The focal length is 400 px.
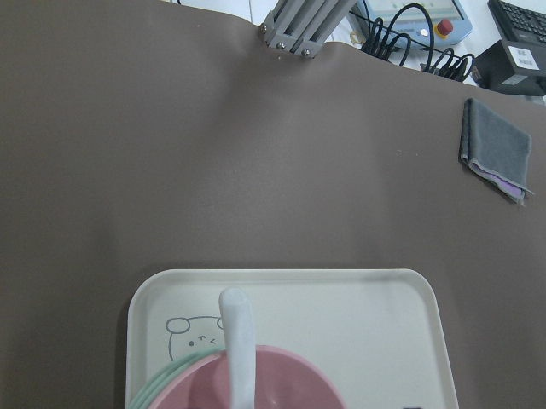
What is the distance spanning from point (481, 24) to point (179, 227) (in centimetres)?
87.8

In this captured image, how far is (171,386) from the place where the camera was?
0.658 ft

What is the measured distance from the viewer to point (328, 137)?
0.444 metres

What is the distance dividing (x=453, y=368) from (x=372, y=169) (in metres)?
0.229

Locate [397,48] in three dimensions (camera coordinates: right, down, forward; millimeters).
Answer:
(216, -274, 687)

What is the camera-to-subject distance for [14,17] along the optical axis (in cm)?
33.3

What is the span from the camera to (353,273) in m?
0.391

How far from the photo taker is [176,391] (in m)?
0.203

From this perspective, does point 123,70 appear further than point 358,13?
No

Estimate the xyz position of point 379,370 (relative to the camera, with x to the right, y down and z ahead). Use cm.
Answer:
(9.9, 15.3, 37.0)

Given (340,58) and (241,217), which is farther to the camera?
(340,58)

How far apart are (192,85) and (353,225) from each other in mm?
216

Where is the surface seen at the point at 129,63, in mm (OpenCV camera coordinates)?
(-133, -133, 366)

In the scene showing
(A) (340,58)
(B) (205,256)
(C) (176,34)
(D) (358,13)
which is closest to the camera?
(B) (205,256)

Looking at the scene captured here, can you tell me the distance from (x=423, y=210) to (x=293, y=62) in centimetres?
23.1

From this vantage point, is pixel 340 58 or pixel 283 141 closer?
pixel 283 141

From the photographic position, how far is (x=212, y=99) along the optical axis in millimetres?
394

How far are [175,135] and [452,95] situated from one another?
426 mm

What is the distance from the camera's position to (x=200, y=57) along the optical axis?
404 millimetres

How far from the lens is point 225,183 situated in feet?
1.208

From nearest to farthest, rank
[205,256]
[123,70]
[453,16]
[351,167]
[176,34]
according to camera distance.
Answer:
1. [205,256]
2. [123,70]
3. [176,34]
4. [351,167]
5. [453,16]

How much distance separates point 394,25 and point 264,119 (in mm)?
412

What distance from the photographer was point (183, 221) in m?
0.338
